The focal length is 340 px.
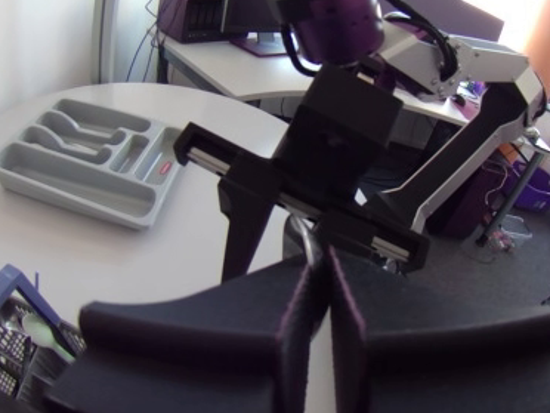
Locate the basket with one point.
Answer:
(11,327)

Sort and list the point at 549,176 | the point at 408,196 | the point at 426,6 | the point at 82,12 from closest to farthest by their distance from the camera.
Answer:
the point at 408,196 → the point at 82,12 → the point at 426,6 → the point at 549,176

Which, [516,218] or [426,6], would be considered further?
[516,218]

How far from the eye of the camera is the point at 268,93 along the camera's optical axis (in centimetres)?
101.5

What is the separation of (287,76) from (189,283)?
0.92 m

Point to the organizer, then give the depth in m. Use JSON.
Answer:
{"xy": [83, 163], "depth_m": 0.518}

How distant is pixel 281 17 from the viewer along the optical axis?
0.17 m

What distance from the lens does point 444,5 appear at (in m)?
1.37

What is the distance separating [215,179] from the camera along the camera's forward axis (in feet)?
2.11

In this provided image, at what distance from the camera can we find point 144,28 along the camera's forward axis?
1.41 meters

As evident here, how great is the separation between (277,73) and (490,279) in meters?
1.52

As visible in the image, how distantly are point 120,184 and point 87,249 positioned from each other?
13.1 centimetres

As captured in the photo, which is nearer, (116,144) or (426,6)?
(116,144)

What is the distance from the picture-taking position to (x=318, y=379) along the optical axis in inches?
15.24

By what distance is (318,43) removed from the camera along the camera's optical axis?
16.9 cm

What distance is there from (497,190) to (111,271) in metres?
1.77

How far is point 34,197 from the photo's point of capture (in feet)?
1.59

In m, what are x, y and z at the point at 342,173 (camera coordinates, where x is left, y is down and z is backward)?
(-0.034, -0.016, -0.167)

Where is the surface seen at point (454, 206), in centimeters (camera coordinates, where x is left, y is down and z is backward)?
(-95.3, 1.8, -160.9)
